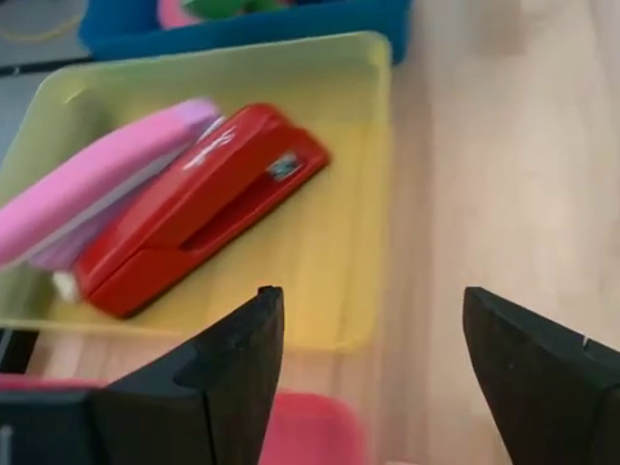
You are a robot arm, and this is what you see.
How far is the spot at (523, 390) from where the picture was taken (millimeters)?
The depth of the spot at (523, 390) is 74 mm.

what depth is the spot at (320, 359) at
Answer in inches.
From the lens, the spot at (320, 359) is about 9.5 in away.

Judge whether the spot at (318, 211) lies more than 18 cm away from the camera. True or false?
true

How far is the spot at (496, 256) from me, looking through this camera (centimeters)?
From the lens, the spot at (496, 256) is about 23.7 cm away.

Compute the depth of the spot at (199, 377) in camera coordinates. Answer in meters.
Along the camera's viewing axis, the spot at (199, 377) is 0.063 m out.

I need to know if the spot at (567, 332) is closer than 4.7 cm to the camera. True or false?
false

